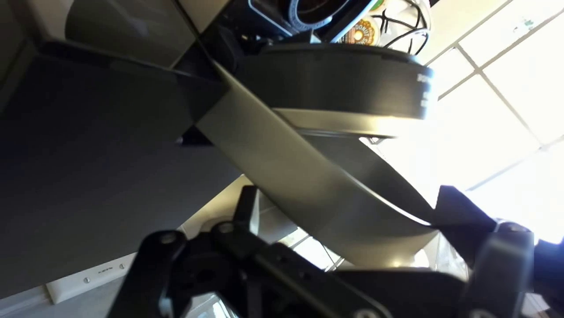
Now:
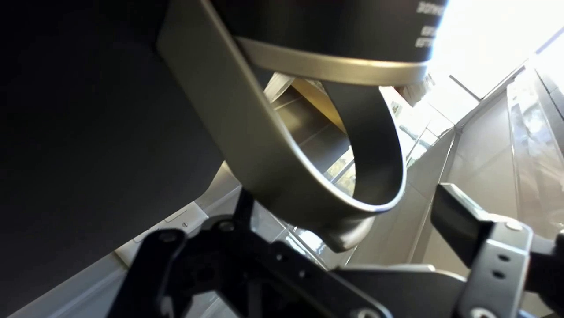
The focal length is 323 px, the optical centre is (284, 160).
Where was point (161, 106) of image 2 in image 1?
[162, 176]
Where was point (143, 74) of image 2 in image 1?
[162, 156]
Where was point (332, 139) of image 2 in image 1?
[284, 217]
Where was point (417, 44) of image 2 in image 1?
moved
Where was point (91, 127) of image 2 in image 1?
[107, 183]
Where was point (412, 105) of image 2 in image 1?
hidden
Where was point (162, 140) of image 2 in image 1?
[148, 198]
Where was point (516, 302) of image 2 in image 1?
on the gripper
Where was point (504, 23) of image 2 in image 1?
[452, 154]
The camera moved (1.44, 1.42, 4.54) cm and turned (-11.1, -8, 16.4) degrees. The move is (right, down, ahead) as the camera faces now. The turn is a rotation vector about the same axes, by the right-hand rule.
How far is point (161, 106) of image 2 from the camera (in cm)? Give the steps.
In image 1: (162, 176)
Lens distortion: small
Corrected for the turn = (162, 176) rotated by (11.1, 8, -16.4) degrees = (211, 141)
Disparity in x = 211 − 161 = 50 px
Pixels from centre = 211 − 284 = -73 px
Depth = (focal length × move right − pixels from centre × move ahead) ÷ disparity = (323 × 1.44 − (-73) × 4.54) ÷ 50 = (465.12 − (-331.42)) ÷ 50 = 796.54 ÷ 50 = 15.9 cm
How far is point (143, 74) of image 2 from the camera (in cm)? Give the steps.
In image 1: (162, 156)
Lens distortion: small
Corrected for the turn = (162, 156) rotated by (11.1, 8, -16.4) degrees = (205, 122)
Disparity in x = 205 − 143 = 62 px
Pixels from centre = 205 − 284 = -79 px
Depth = (focal length × move right − pixels from centre × move ahead) ÷ disparity = (323 × 1.44 − (-79) × 4.54) ÷ 62 = (465.12 − (-358.66)) ÷ 62 = 823.78 ÷ 62 = 13.3 cm
